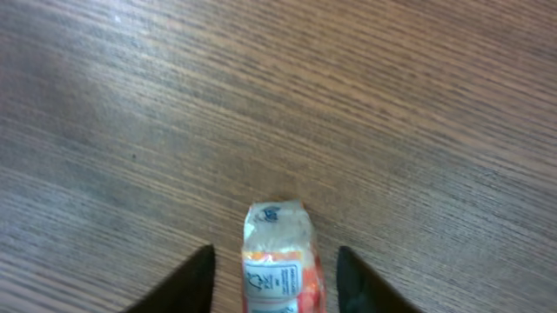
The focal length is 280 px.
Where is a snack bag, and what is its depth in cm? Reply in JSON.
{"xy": [283, 273], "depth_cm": 8.4}
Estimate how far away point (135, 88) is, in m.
0.132
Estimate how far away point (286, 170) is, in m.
0.134
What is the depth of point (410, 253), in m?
0.137
